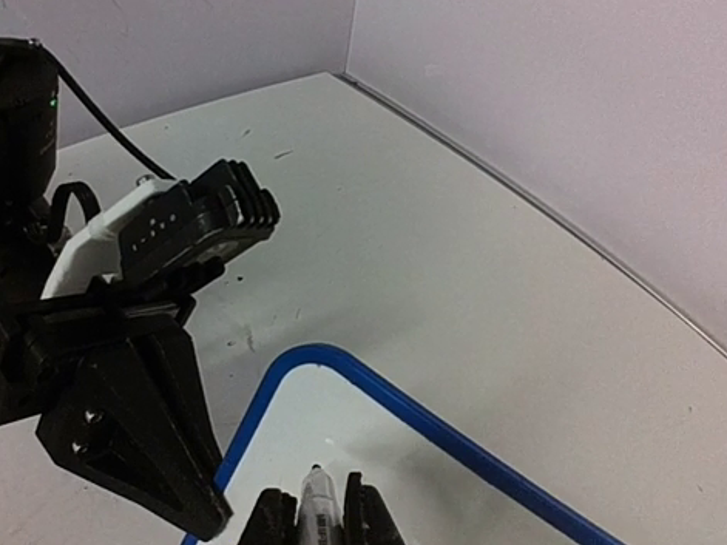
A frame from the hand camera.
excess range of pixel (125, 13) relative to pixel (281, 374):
34.4 cm
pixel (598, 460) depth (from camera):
36.7 cm
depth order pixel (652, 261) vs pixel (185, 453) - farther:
pixel (652, 261)
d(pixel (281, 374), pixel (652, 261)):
52.2 cm
